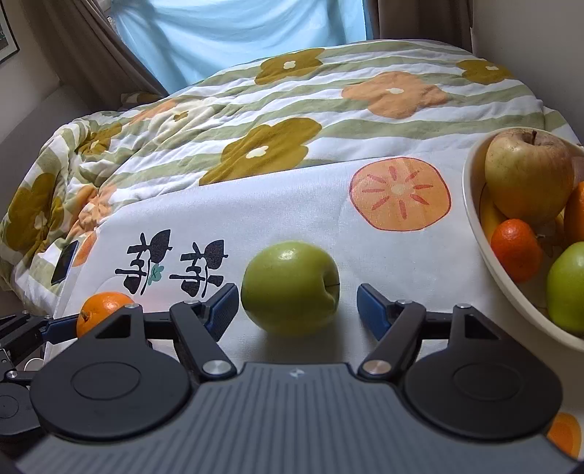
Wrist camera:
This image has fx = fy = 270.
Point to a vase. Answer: I can't spot any vase.
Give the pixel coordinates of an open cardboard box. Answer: The camera can't see the open cardboard box from here.
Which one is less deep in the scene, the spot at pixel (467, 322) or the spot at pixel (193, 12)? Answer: the spot at pixel (467, 322)
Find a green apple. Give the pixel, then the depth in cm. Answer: (290, 287), 11.4 centimeters
